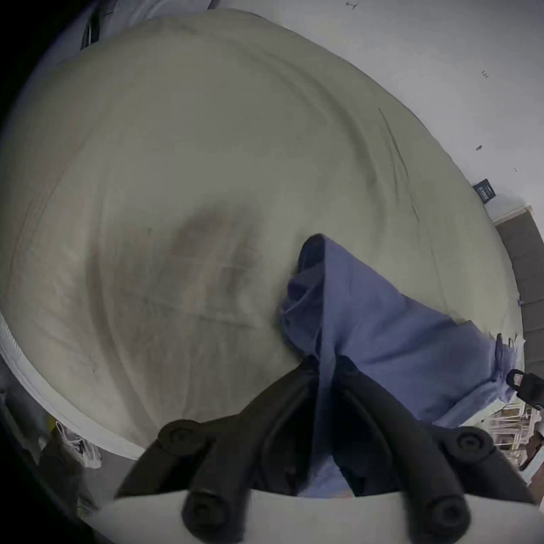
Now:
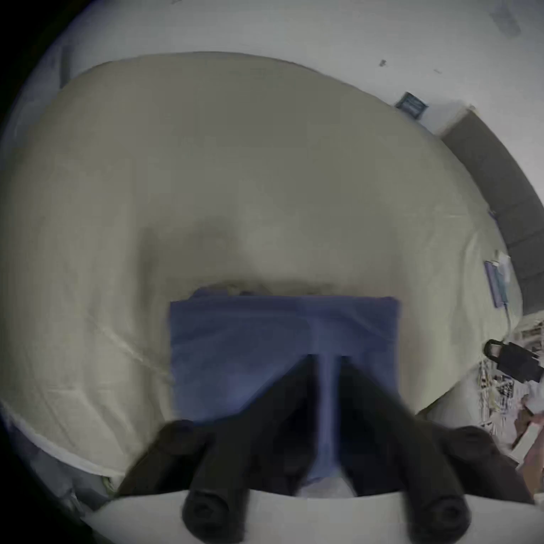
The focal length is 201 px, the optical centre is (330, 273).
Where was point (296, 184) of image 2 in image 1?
[447, 228]
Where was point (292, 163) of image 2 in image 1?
[443, 212]
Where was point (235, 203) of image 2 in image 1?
[427, 221]
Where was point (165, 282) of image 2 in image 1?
[401, 248]
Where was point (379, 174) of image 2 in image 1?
[472, 243]
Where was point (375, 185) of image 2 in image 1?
[472, 250]
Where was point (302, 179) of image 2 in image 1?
[448, 226]
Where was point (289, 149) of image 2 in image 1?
[439, 199]
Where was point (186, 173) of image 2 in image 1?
[399, 178]
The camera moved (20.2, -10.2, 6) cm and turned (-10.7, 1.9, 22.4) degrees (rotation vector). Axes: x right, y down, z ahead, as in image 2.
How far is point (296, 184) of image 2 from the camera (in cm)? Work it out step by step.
In image 1: (447, 228)
Lens distortion: too large to triangulate
Depth: about 26.3 cm
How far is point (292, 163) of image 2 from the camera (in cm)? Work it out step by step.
In image 1: (443, 212)
Lens distortion: too large to triangulate
Depth: about 27.5 cm
